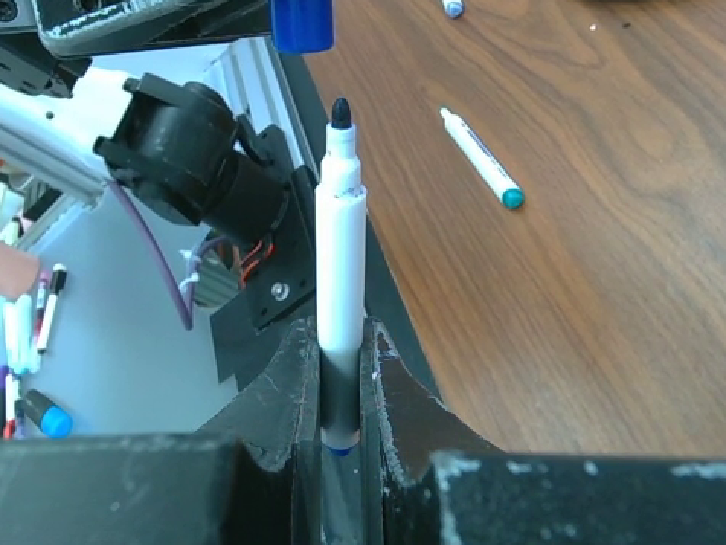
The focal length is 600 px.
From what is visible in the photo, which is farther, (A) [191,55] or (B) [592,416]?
(A) [191,55]

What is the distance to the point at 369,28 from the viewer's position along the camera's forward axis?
1.765ft

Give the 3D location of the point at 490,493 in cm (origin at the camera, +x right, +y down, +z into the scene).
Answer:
(0.7, 1.2, 3.2)

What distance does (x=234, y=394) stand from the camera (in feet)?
1.461

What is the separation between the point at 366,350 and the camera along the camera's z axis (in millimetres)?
118

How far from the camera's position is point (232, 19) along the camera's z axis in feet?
0.405

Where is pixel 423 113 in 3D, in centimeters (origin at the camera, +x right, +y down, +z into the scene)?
(4.5, -11.9, 44.9)

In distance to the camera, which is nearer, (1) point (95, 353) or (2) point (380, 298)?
(2) point (380, 298)

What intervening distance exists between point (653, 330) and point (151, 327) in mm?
426

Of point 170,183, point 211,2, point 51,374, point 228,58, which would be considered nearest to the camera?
point 211,2

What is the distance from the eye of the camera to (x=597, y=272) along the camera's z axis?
318mm

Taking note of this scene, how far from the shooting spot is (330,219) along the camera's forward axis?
0.106m

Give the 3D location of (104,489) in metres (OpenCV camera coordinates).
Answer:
(-0.014, 0.012, 0.032)

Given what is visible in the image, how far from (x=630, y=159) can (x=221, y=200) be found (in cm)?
27.0

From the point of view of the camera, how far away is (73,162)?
714 millimetres

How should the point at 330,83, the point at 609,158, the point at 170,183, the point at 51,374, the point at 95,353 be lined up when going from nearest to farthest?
1. the point at 609,158
2. the point at 170,183
3. the point at 330,83
4. the point at 95,353
5. the point at 51,374

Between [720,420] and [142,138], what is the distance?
1.180 feet

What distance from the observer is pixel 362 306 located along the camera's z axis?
0.119m

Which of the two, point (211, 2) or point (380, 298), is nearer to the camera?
point (211, 2)

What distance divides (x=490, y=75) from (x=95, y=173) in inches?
20.79

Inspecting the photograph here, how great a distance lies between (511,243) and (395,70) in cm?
20.8

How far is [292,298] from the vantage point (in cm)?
43.8

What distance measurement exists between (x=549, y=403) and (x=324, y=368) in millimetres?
220
